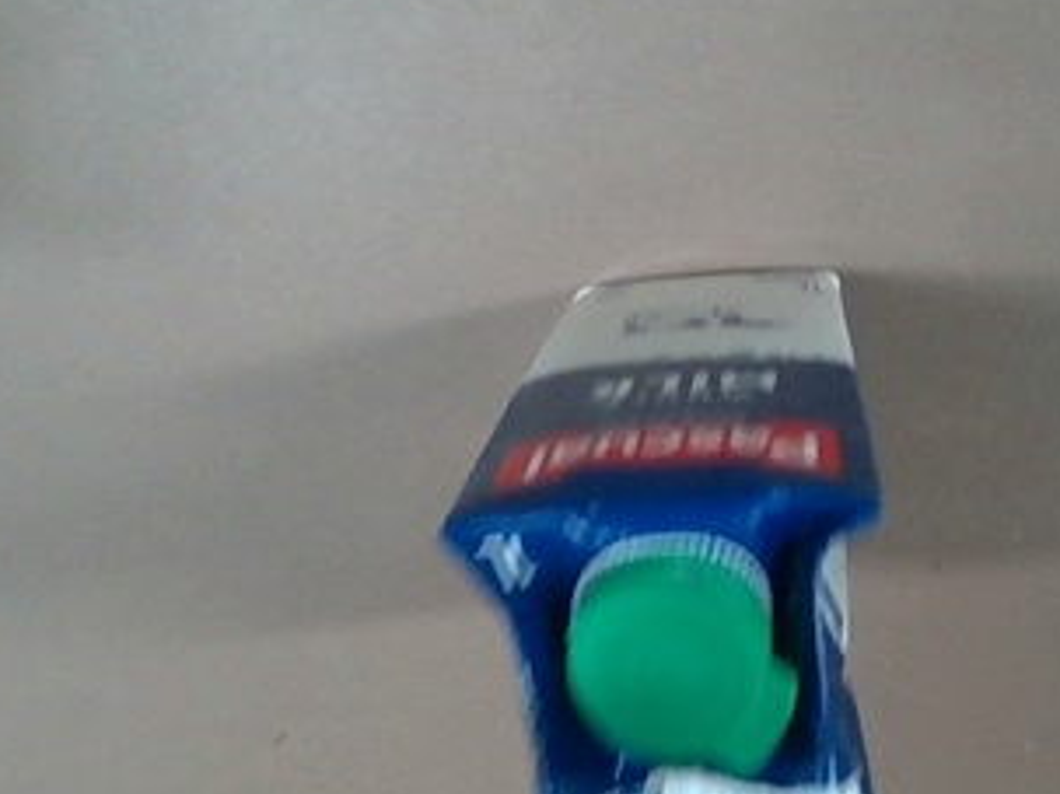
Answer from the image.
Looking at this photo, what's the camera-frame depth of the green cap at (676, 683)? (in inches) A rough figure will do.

8 in

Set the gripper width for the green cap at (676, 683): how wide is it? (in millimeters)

30 mm

